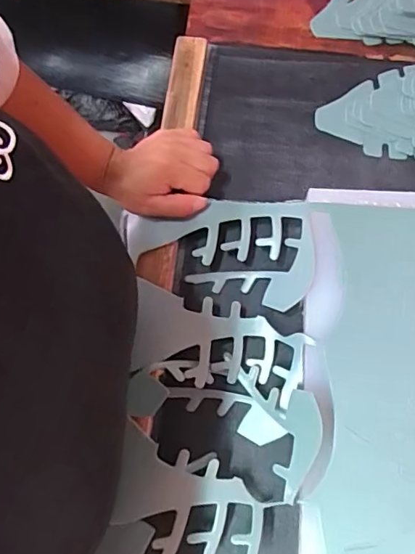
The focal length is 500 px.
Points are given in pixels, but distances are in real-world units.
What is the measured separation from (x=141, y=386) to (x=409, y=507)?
0.777ft

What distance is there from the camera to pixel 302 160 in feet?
1.664

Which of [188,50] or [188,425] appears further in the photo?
[188,50]

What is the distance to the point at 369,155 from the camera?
0.505 meters

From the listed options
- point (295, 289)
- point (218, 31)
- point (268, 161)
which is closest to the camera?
point (295, 289)

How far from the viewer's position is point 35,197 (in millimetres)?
261

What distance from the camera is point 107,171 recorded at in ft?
1.519

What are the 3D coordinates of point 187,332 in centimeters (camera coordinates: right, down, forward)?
(-1.7, 4.8, 45.7)

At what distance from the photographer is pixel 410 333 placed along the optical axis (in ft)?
1.419

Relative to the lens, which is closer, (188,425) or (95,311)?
(95,311)

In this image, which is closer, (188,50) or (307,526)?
(307,526)

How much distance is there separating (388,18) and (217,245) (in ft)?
1.049

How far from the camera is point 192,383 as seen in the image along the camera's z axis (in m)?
0.448

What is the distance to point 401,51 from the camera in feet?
1.730

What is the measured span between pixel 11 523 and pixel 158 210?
288mm

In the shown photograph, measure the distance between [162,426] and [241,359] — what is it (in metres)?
0.092

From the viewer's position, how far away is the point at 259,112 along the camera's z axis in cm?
52.4

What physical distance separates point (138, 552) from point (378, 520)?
18.8 cm

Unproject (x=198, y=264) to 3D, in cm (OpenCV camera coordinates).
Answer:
(-0.7, -1.3, 48.2)

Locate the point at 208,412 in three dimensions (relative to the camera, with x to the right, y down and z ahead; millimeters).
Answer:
(2, 119, 460)

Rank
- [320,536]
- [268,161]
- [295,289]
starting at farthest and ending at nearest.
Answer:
1. [268,161]
2. [295,289]
3. [320,536]

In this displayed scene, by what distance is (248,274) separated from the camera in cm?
48.0

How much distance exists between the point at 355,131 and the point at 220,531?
0.394 m
